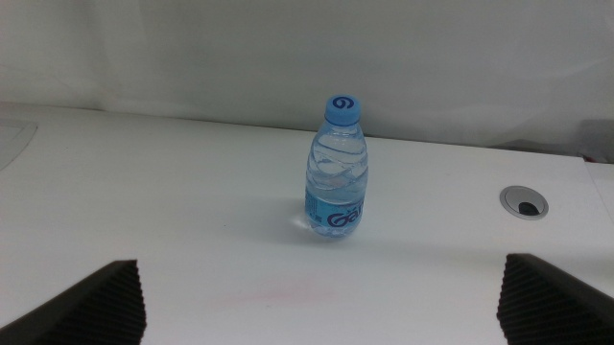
The bottle at column 338, row 171 is positioned to the gripper's right.
Along the tool axis, the bottle at column 338, row 171 sits beyond the tool tip by 30 centimeters.
Counting only the direction the gripper points, the blue label at column 331, row 215 is ahead of the jaw tips by 31 centimeters.
Lining my fingers up with the blue label at column 331, row 215 takes a sideways move of 2 centimeters to the right.
